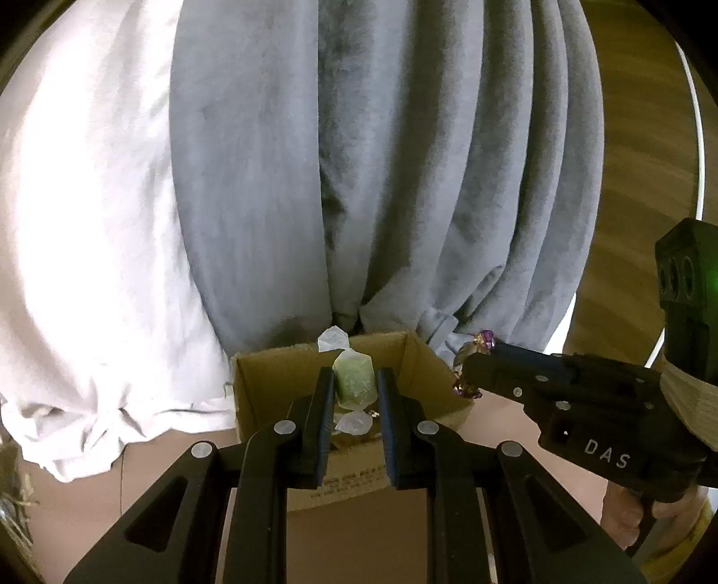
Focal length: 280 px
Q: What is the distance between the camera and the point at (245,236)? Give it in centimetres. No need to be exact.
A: ~27 centimetres
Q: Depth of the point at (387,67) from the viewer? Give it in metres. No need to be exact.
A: ~0.20 metres
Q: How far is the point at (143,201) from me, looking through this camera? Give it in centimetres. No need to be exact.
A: ~19 centimetres
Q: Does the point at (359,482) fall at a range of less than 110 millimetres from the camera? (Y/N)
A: N
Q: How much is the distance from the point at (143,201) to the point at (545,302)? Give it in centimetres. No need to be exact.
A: ~64 centimetres
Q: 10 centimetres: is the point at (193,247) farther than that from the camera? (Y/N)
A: Y
